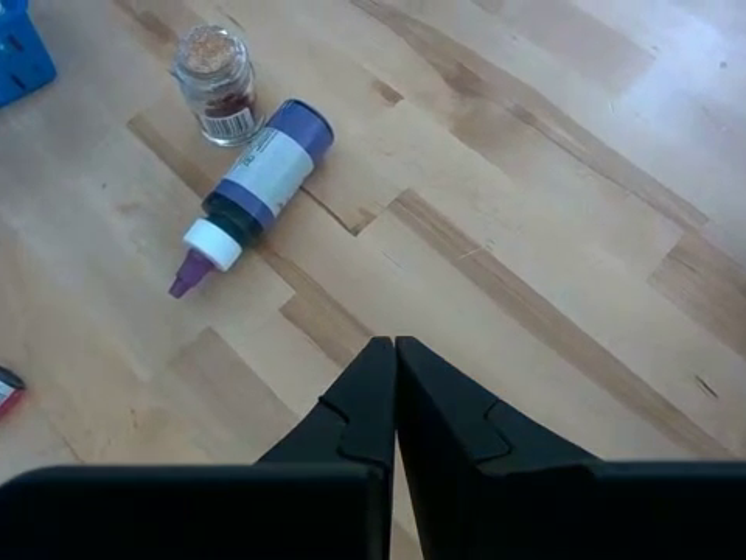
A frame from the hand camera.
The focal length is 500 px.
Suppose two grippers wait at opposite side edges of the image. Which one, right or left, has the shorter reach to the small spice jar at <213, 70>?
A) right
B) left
B
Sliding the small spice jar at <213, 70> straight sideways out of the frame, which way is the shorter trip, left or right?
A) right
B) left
B
